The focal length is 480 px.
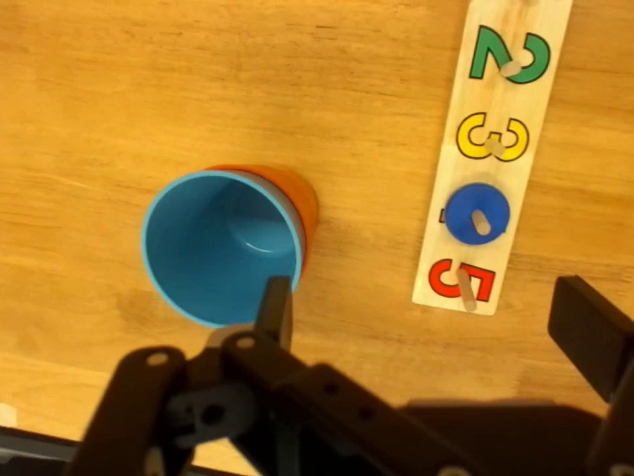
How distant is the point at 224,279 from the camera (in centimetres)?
29.0

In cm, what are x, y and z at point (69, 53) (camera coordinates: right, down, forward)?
(-16.5, -12.4, 33.3)

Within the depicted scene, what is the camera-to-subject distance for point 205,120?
0.327 m

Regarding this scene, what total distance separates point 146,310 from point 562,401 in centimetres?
30.9

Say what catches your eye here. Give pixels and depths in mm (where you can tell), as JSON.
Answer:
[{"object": "orange cup", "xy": [304, 205]}, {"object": "blue disc", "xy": [477, 213], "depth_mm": 284}, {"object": "hollow blue cup", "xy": [214, 254], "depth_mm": 304}]

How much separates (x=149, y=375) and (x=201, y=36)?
26.6 cm

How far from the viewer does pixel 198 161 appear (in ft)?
1.100

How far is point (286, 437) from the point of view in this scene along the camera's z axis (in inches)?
3.72

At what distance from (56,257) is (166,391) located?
1.076 feet

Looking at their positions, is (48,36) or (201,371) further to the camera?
(48,36)

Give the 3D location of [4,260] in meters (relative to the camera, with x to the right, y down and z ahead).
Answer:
(-0.242, 0.018, 0.388)

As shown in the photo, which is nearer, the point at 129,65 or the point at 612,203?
the point at 612,203

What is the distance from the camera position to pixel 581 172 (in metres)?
0.289

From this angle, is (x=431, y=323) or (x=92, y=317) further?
(x=92, y=317)

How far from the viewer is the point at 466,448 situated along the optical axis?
7.7 cm

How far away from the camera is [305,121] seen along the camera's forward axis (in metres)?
0.314

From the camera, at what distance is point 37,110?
1.143ft

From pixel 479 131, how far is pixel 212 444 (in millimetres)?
315
